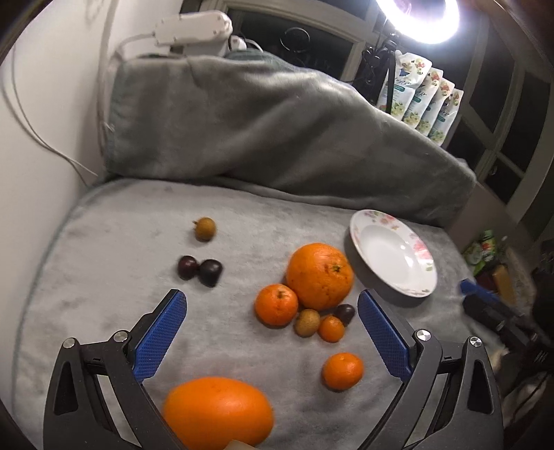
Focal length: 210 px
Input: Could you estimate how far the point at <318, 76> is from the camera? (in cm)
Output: 26cm
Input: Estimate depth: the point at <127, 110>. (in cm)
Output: 22cm
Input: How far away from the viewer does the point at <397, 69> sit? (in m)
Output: 0.38m
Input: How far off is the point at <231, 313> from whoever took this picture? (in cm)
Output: 19cm
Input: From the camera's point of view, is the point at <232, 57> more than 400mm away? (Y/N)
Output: N
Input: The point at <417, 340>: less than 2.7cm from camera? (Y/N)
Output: N
